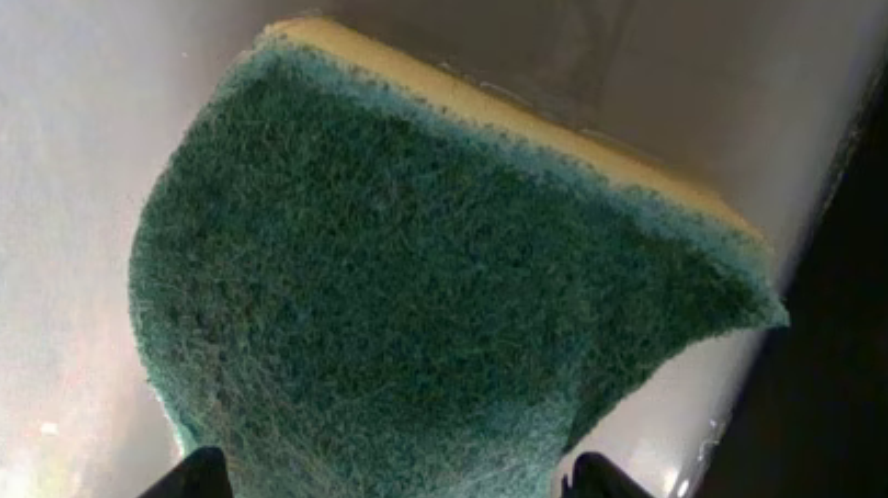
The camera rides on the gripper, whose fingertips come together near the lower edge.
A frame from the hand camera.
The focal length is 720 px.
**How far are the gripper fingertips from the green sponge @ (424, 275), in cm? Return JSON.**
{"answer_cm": 3.3}

